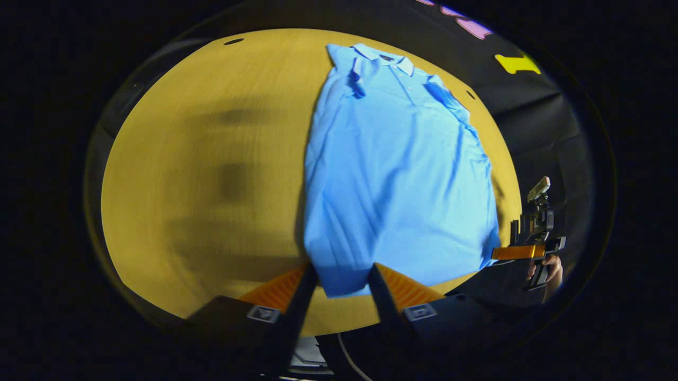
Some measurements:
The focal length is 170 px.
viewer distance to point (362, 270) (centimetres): 13.7
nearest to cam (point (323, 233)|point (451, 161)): point (323, 233)
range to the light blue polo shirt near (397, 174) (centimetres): 18.1
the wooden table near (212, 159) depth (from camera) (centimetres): 12.9
